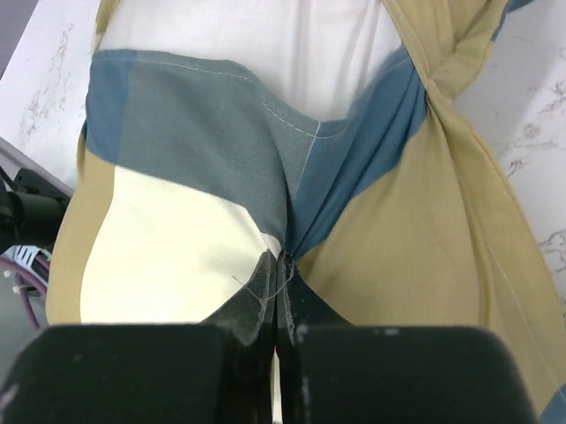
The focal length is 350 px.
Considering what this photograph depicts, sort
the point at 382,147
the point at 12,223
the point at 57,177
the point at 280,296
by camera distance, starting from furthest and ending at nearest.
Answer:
the point at 57,177, the point at 12,223, the point at 382,147, the point at 280,296

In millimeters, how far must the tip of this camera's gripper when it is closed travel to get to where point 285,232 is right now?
13

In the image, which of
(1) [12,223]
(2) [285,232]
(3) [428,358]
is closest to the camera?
(3) [428,358]

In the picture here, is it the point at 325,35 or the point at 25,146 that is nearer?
the point at 325,35

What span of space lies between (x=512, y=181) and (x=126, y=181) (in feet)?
0.990

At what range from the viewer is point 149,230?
0.588 feet

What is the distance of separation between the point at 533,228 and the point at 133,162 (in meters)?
0.308

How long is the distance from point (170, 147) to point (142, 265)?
6.2 centimetres

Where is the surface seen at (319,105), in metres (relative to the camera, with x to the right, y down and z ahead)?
(0.020, -0.057, 0.183)

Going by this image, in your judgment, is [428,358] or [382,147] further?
[382,147]

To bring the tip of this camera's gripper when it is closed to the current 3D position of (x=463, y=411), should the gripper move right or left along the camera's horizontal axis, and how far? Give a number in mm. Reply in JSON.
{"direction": "right", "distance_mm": 17}

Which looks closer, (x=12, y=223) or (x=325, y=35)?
(x=325, y=35)

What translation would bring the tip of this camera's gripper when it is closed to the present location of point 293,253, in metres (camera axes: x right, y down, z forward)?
(0.007, -0.002, 0.008)

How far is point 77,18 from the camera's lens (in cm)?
48.6

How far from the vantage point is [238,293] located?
98mm

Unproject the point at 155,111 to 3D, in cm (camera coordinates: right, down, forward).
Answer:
(-6.7, -5.4, 18.3)

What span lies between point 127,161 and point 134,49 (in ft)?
0.232

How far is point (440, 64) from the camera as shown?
0.200 metres

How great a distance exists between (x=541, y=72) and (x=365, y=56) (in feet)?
0.703

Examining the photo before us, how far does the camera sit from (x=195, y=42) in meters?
0.197

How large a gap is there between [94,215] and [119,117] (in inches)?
2.26

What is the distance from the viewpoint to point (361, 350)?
0.032 metres

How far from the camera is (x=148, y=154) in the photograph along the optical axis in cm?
18.4

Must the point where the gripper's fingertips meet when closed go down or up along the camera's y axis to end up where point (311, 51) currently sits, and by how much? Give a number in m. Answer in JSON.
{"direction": "up", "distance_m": 0.108}

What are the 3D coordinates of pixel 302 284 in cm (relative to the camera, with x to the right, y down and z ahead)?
(0.6, 2.2, 10.5)

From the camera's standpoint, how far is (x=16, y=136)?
0.501 meters

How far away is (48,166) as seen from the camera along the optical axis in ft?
1.550
